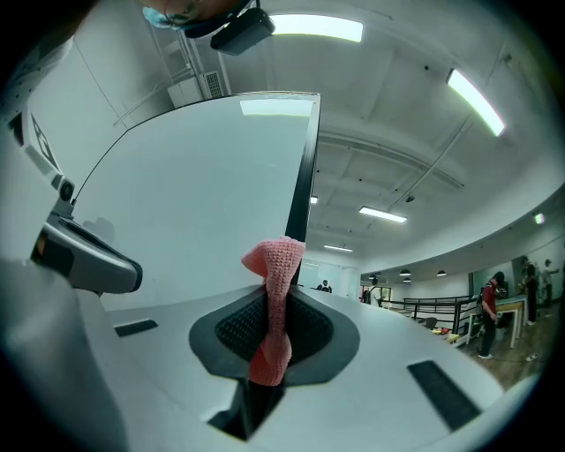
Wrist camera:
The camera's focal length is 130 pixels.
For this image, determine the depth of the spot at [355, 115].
About 57.8 in from the camera.
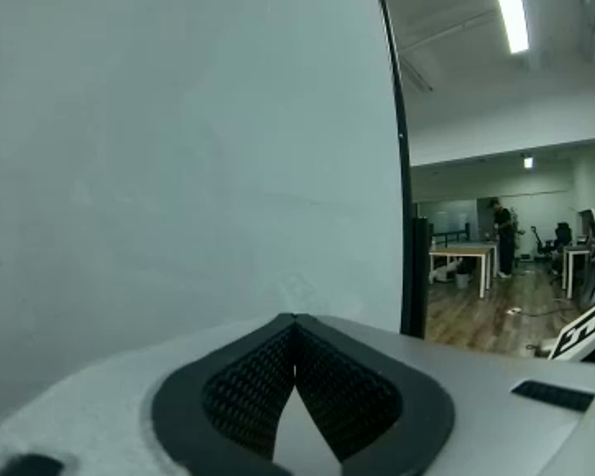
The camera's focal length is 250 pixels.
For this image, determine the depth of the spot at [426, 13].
About 70.3 in from the camera.
